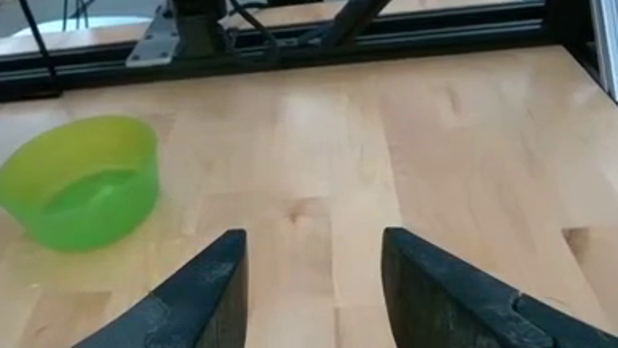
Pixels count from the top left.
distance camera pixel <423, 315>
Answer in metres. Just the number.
0.085
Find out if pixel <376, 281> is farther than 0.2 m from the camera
yes
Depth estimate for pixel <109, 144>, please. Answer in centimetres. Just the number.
40.9
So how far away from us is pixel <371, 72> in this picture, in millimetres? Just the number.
515
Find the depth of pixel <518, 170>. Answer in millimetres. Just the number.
381
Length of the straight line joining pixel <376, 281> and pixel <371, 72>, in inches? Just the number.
10.3
